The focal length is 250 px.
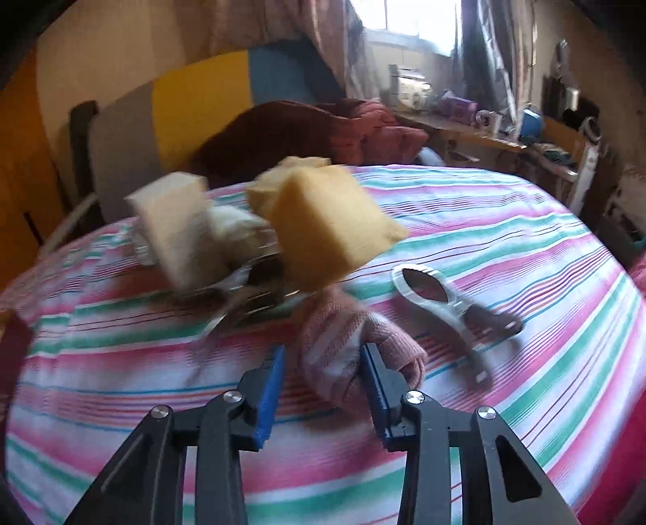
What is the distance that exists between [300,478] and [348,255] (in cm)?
12.5

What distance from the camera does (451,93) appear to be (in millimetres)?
842

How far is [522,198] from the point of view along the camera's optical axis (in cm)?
32.6

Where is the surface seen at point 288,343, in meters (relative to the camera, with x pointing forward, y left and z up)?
(0.165, 0.023, -0.041)

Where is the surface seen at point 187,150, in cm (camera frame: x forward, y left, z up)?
(69.5, 47.3, 46.9)

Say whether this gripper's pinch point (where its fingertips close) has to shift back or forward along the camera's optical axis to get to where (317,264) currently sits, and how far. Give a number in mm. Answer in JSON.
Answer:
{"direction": "forward", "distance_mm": 21}

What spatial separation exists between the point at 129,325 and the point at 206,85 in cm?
85.8

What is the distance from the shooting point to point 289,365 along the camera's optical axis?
0.152m

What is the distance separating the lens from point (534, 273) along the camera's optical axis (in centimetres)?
19.9

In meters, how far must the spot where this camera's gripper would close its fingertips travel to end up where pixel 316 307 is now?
0.026

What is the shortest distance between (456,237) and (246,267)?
22.0 cm

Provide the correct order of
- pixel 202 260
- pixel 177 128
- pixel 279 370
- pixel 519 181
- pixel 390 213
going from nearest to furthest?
pixel 279 370, pixel 202 260, pixel 390 213, pixel 519 181, pixel 177 128

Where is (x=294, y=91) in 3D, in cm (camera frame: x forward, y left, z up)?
(66.0, 9.3, 64.9)

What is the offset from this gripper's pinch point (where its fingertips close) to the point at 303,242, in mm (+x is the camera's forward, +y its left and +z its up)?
(21, 13, 61)

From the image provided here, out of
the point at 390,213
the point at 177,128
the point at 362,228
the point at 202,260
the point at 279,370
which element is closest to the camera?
the point at 279,370

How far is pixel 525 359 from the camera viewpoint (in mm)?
135

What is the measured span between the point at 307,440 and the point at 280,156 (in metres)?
0.524

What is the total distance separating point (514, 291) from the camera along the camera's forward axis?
184 mm

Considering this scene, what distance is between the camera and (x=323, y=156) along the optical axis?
1.391 feet

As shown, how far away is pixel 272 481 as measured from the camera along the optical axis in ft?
0.326

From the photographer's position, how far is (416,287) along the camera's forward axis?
7.30 inches

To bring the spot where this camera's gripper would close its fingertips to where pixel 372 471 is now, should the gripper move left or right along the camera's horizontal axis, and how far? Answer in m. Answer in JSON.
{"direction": "right", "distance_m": 0.026}

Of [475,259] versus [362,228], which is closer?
[362,228]

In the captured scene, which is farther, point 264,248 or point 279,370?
point 264,248

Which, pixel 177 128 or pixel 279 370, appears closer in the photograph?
pixel 279 370

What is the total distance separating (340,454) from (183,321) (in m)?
0.154

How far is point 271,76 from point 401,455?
3.180ft
